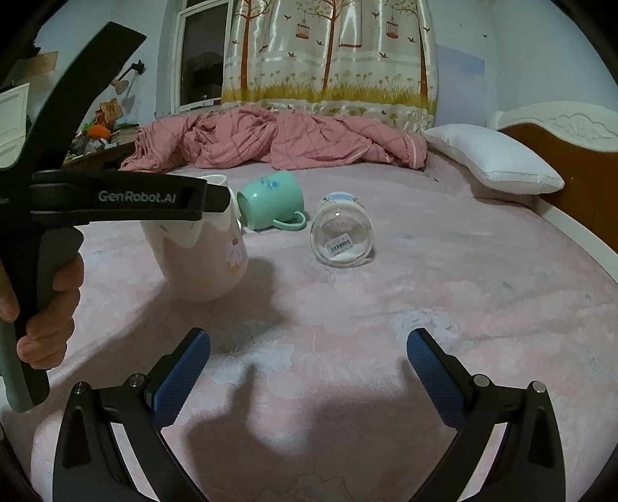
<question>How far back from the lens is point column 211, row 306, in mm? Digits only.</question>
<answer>218</answer>
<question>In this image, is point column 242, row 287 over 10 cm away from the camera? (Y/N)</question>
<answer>Y.</answer>
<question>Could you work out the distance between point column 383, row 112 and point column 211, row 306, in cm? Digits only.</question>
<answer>124.2</answer>
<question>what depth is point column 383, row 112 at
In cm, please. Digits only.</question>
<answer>102.0</answer>
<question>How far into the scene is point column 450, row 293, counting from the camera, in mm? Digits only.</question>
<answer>239</answer>
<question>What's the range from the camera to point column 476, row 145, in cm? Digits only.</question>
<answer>59.1</answer>
